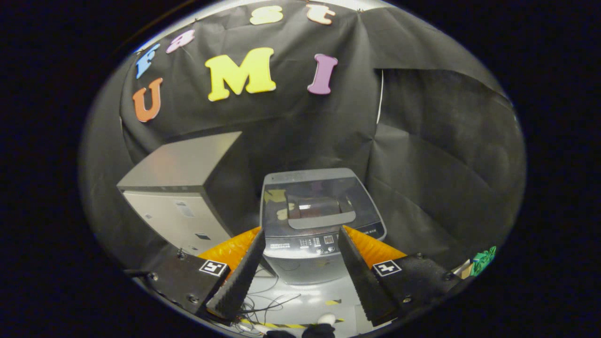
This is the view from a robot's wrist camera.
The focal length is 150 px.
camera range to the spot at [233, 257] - 8.0cm
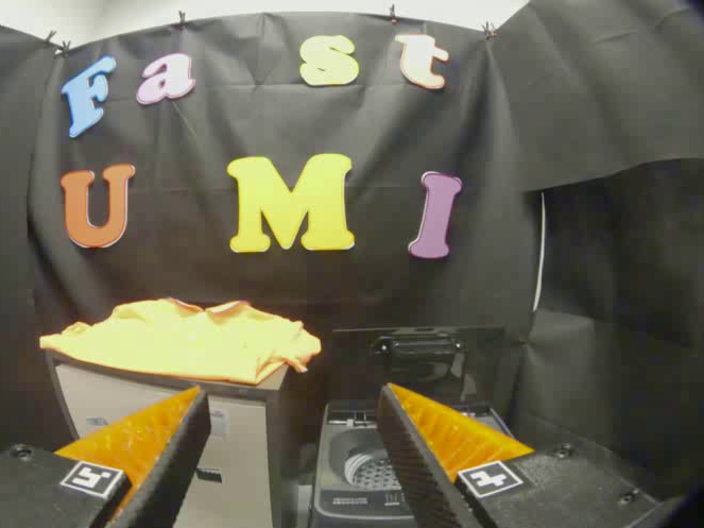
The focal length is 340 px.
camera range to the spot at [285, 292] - 98.2cm
